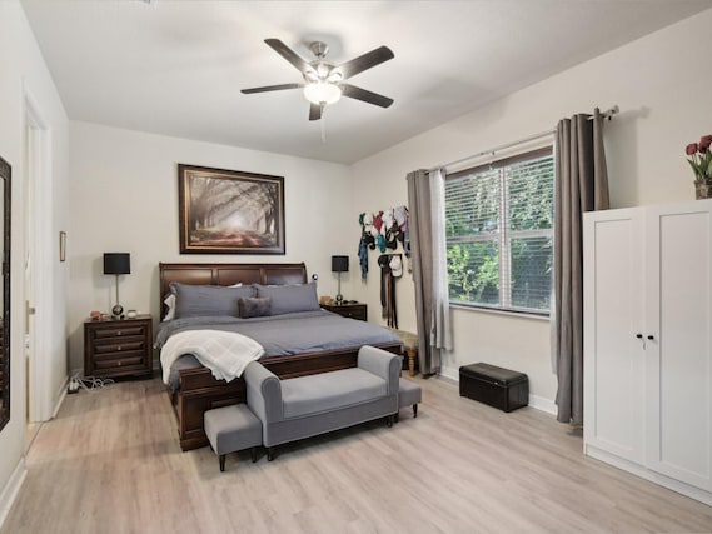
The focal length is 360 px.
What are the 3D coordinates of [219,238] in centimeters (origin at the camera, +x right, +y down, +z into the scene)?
(-186, -39, 485)

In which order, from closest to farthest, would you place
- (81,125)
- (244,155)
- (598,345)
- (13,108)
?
1. (13,108)
2. (598,345)
3. (81,125)
4. (244,155)

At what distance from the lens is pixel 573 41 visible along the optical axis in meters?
2.76

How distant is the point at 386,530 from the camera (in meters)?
1.81

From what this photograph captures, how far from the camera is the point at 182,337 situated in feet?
9.36

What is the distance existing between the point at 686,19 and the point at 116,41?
3.96 m

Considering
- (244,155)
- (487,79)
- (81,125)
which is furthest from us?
(244,155)

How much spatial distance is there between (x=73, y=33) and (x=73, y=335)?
3.11 m

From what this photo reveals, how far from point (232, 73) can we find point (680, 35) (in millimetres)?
3282

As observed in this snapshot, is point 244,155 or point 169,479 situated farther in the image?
point 244,155

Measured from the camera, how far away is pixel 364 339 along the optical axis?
3.37 metres

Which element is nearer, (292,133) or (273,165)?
(292,133)

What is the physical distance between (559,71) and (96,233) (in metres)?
5.05

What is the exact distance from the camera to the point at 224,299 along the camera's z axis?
13.7 ft

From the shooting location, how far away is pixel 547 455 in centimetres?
257

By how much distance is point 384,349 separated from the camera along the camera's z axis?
3472mm

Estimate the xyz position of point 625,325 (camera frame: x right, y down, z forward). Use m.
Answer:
(1.72, 0.38, 2.41)

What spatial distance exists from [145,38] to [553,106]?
3.32 meters

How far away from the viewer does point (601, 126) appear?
112 inches

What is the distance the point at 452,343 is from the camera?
4.26 m

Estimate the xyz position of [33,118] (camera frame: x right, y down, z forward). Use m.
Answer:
(-2.51, -1.16, 2.70)

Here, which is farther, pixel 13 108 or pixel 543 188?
pixel 543 188

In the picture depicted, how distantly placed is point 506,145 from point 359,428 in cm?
295
